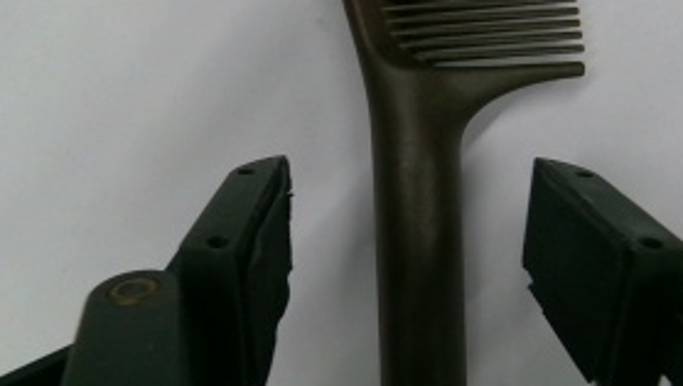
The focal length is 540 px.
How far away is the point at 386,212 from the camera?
0.098 m

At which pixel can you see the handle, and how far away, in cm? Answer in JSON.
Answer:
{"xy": [418, 274], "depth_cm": 9.6}

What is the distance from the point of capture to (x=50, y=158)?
14.4 cm

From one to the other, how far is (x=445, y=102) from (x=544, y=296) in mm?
39

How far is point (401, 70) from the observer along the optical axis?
0.097 meters

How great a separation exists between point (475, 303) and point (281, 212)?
0.183 feet

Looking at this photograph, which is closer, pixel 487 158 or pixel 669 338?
pixel 669 338

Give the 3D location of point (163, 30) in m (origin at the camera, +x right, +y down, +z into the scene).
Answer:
(-0.044, -0.040, 0.135)

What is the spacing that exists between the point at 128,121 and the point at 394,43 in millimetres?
75

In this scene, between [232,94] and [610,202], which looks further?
[232,94]

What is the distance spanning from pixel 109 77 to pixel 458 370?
11.0 cm

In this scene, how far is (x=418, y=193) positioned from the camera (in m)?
0.096

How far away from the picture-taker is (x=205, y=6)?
0.132 m

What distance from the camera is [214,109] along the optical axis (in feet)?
0.438

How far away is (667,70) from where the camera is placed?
0.111 meters

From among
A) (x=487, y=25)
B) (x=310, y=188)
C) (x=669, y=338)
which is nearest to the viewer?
(x=669, y=338)

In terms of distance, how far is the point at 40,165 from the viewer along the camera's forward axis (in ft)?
0.476

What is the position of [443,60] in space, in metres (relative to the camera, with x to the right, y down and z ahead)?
(0.019, -0.025, 0.100)
